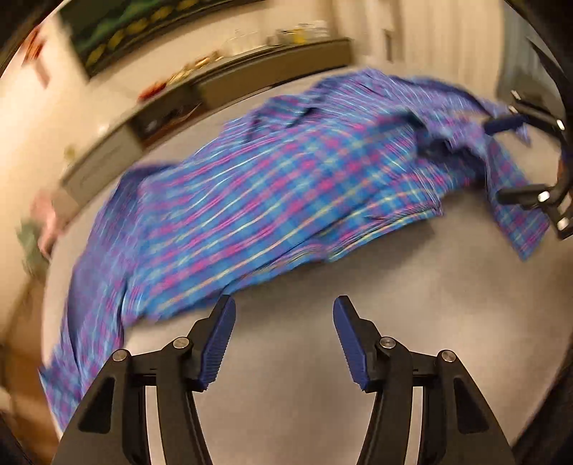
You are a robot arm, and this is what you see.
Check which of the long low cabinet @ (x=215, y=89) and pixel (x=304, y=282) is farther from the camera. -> The long low cabinet @ (x=215, y=89)
